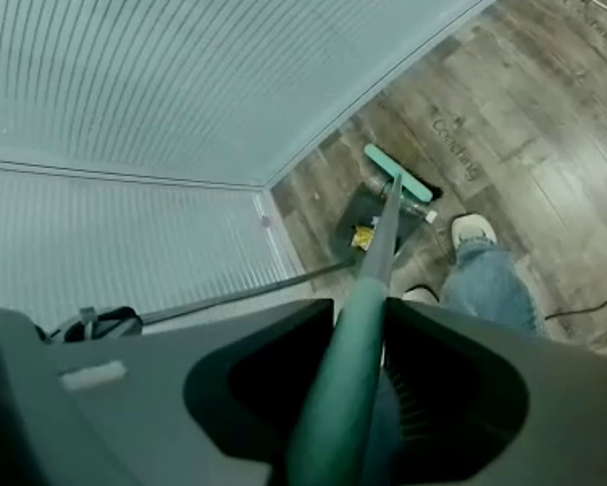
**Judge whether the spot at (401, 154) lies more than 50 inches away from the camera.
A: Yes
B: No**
B

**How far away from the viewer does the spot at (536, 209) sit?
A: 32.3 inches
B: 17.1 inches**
B

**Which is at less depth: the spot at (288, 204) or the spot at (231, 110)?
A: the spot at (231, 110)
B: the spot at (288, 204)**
A

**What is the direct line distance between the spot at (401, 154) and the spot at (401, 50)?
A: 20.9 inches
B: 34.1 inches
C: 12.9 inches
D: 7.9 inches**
C

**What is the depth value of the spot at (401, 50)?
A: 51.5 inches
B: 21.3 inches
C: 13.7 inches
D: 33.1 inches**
B

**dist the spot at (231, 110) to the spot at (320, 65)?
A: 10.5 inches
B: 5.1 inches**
A

